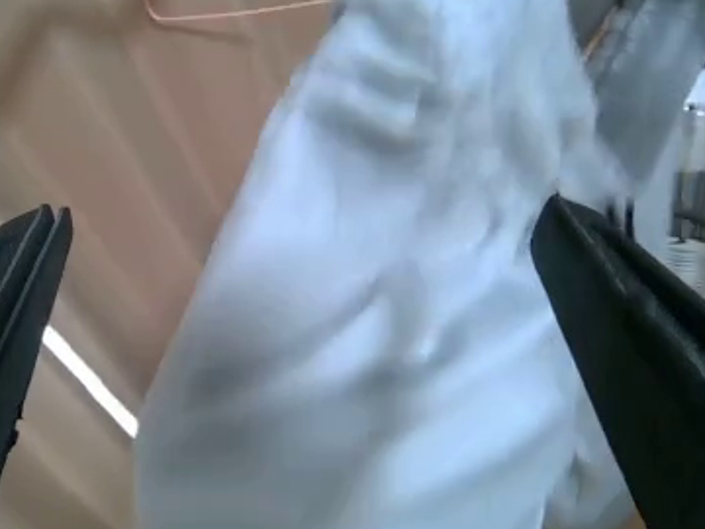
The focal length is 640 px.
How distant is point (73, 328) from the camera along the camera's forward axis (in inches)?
28.74

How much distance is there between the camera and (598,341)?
0.15 meters

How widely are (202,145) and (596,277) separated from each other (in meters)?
0.68

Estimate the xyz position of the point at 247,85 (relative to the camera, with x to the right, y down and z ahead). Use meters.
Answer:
(-0.131, -0.222, 0.779)

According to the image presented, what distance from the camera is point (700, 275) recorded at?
2.912ft

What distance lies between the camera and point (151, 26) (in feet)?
2.14

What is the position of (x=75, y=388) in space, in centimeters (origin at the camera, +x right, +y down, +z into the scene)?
(-35.0, 15.8, 76.9)

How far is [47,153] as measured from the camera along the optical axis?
2.069 ft

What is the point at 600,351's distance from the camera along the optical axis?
0.505 feet

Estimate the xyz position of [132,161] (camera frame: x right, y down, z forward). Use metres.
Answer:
(-0.255, -0.119, 0.710)

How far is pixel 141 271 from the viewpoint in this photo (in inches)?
30.61

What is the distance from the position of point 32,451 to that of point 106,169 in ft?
1.27

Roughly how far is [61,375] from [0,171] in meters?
0.28

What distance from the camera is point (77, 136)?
2.124 ft

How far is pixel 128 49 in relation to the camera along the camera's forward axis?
0.65 m

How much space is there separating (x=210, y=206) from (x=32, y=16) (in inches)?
12.98
